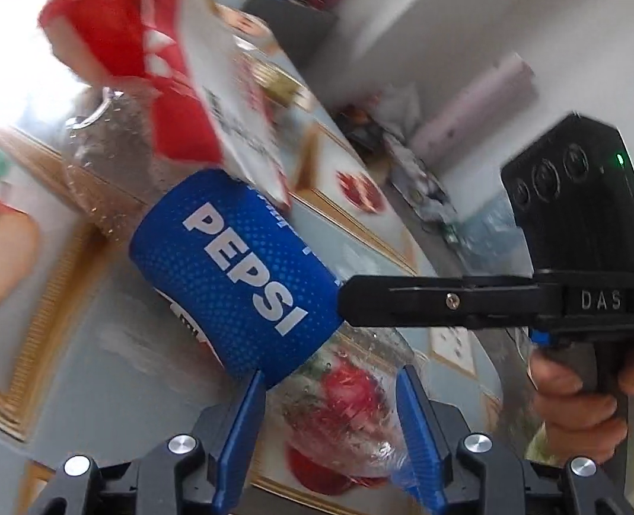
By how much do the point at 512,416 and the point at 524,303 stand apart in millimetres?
1369

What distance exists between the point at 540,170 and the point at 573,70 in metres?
1.72

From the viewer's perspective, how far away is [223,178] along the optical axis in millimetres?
128

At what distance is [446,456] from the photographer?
0.07m

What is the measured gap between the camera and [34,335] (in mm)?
114

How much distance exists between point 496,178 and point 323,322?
1756 millimetres

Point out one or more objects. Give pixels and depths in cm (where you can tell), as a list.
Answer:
- empty clear Pepsi bottle (237, 278)
- pale roll (480, 100): 139.5 cm

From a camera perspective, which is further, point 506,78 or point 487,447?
point 506,78

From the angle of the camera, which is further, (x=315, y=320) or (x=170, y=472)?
(x=315, y=320)

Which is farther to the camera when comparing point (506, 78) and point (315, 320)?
point (506, 78)

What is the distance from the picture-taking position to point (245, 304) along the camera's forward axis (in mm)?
123

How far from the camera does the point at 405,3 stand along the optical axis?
111.8cm

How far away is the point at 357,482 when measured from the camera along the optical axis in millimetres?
161

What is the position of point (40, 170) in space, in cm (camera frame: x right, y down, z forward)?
(-14.8, -5.0, 15.0)

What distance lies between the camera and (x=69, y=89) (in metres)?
0.19

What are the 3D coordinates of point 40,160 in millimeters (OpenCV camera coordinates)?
(-152, -56, 153)

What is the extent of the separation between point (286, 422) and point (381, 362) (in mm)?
82

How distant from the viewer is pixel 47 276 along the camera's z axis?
13.0 cm
